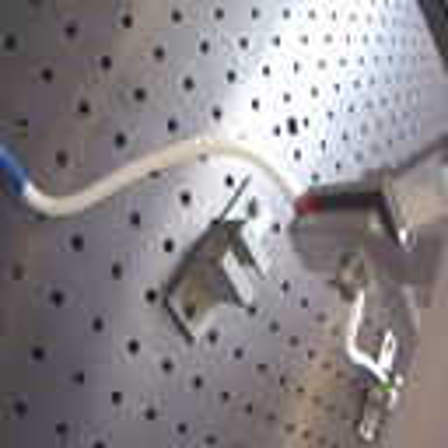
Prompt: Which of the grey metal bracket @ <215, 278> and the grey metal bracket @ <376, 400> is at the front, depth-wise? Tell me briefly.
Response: Looks like the grey metal bracket @ <215, 278>.

